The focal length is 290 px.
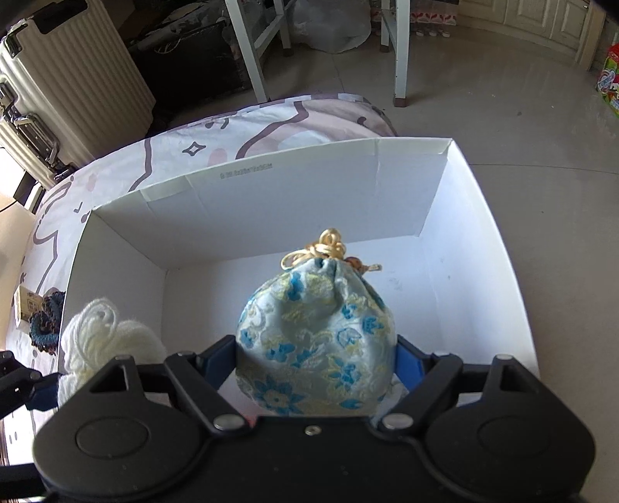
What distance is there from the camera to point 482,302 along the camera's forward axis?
0.484ft

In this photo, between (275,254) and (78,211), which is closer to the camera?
(275,254)

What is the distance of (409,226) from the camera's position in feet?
0.791

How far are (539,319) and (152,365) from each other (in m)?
0.503

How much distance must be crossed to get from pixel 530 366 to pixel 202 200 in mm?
217

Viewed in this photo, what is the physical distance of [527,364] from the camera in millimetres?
101

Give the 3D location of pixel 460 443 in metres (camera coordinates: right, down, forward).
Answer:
(0.029, 0.036, 0.045)

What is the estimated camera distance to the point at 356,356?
0.381 feet

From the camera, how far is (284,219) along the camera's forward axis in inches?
8.63

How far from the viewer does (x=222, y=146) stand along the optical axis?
1.134ft

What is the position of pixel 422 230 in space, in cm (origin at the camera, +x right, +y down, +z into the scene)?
(9.5, -3.4, 24.7)

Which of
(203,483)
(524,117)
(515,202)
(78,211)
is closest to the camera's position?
(203,483)

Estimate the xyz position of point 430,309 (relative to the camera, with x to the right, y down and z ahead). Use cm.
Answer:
(9.6, 3.5, 22.7)

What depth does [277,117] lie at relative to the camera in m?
0.351

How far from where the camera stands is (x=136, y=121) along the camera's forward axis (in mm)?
555

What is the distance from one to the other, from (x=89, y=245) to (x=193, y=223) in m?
0.086

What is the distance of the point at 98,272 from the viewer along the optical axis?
17.2 cm

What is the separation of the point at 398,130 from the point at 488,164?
207 millimetres

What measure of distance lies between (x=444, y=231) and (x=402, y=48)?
20.10 inches

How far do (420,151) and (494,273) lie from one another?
8.8 cm

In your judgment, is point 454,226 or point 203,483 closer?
point 203,483

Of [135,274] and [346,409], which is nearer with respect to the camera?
[346,409]

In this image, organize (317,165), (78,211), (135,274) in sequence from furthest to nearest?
1. (78,211)
2. (135,274)
3. (317,165)
